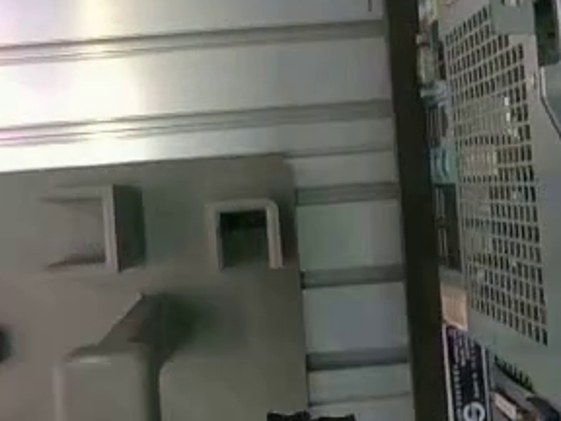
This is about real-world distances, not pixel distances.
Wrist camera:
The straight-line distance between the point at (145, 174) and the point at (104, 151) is 24 mm.
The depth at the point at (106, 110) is 368 mm.
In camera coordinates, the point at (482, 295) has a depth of 298 mm.
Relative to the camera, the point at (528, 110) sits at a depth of 231 mm.
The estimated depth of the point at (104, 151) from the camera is 369 mm.
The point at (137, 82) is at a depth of 368 mm.
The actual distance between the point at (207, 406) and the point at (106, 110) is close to 148 mm.
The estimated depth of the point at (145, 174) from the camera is 366 mm.
